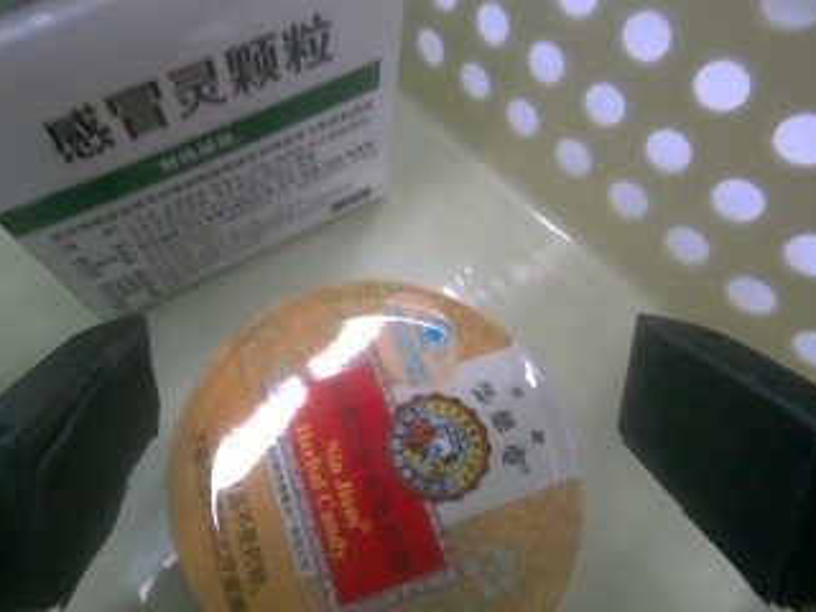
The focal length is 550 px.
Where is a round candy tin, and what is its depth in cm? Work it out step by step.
Position in the image: (378, 488)
Edge pixels: (174, 447), (572, 447)
Apparent span = 572 - 174 = 398 px
Physical span ≈ 6.8 cm
Depth = focal length * physical span / apparent span = 550 * 6.8 / 398 = 9.4 cm
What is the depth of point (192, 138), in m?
0.093
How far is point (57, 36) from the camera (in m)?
0.069
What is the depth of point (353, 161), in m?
0.122
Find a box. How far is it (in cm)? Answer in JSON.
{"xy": [161, 133], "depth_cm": 8.9}
